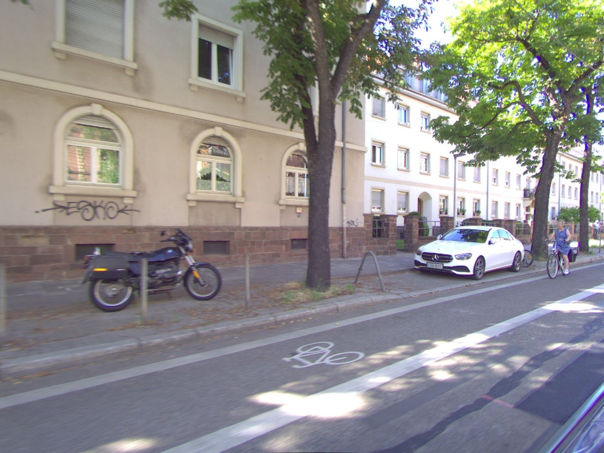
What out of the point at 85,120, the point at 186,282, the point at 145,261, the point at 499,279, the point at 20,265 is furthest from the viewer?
the point at 499,279

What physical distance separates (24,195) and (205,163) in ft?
13.8

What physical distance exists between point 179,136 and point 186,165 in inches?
29.3

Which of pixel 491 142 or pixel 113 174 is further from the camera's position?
pixel 491 142

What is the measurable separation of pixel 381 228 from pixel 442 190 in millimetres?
15304

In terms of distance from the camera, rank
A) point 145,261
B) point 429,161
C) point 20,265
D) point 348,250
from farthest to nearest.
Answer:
1. point 429,161
2. point 348,250
3. point 20,265
4. point 145,261

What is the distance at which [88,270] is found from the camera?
5726mm

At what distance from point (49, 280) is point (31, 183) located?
2010 millimetres

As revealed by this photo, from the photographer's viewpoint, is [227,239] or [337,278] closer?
[337,278]

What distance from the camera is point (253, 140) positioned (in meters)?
11.4

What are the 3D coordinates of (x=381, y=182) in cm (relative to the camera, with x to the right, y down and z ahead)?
(516, -278, 2423)

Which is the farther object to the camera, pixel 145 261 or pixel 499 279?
pixel 499 279

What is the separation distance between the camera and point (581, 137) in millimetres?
15210

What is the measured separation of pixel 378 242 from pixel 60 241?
35.0 ft

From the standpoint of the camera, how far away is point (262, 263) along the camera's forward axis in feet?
37.9

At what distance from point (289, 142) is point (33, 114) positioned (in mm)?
6684

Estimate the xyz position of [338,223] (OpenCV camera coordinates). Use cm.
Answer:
(135, -10, 1364)

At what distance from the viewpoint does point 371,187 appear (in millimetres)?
23689

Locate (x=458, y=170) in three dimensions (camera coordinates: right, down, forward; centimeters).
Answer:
(1286, -443, 3031)

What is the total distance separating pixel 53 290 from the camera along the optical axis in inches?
290

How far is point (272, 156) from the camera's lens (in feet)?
38.7

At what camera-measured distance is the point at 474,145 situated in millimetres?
17602

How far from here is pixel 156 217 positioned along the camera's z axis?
9.67 m
